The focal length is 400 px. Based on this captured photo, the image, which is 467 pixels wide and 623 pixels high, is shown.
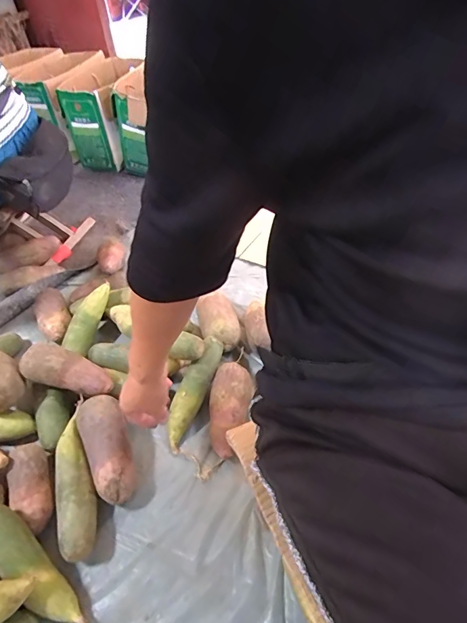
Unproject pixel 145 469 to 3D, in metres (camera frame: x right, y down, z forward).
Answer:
(-0.142, 0.256, 0.647)

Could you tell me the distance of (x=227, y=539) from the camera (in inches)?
22.18

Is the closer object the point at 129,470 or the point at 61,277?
the point at 129,470

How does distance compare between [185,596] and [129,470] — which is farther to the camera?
[129,470]

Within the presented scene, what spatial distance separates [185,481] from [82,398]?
9.09 inches

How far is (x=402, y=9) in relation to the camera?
143mm

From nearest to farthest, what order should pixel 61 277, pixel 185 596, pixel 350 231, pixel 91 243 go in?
1. pixel 350 231
2. pixel 185 596
3. pixel 61 277
4. pixel 91 243

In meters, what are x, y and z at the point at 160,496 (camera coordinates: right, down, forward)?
(-0.113, 0.286, 0.620)

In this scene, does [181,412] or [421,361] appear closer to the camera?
[421,361]

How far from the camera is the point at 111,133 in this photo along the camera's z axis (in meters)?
1.318

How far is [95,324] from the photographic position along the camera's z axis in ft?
2.694

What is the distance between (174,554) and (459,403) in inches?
19.14

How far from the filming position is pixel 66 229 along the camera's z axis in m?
1.126

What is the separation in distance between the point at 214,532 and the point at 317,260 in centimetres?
48.9

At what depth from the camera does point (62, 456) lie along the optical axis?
619mm

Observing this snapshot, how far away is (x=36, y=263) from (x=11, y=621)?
0.755m

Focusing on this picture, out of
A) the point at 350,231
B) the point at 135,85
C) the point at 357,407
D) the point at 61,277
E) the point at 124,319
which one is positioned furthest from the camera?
the point at 135,85

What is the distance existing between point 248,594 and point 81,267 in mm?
801

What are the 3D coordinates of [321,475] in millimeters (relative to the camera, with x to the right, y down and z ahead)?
(60, 112, 273)

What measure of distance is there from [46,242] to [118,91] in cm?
55.8

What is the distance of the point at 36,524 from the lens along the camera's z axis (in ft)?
1.859

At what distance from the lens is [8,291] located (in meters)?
0.947

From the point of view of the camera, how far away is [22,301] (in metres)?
0.931
